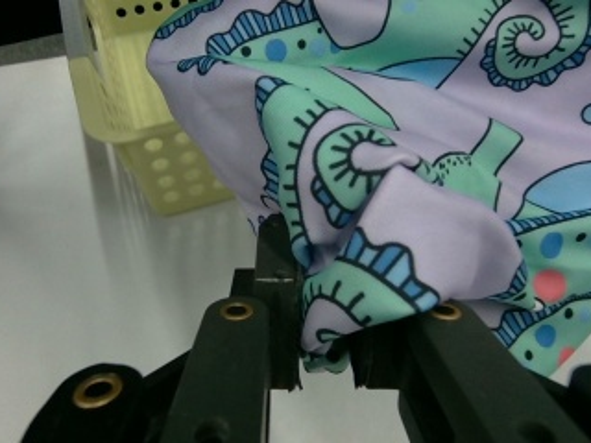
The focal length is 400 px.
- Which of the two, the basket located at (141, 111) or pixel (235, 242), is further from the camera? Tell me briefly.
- The basket located at (141, 111) is farther.
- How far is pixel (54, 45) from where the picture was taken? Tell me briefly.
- Somewhere near 1207 millimetres.
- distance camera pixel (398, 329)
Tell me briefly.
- 77 millimetres, roughly.
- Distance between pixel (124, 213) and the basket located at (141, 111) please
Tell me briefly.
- Somewhere around 87 millimetres.
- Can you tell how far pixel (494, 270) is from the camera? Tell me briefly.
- 84 millimetres or so.
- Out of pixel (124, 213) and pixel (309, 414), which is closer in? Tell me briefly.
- Looks like pixel (309, 414).
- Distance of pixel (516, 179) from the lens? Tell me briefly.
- I'd estimate 111 millimetres.
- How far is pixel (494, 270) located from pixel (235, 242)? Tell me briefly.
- Somewhere around 178 millimetres.
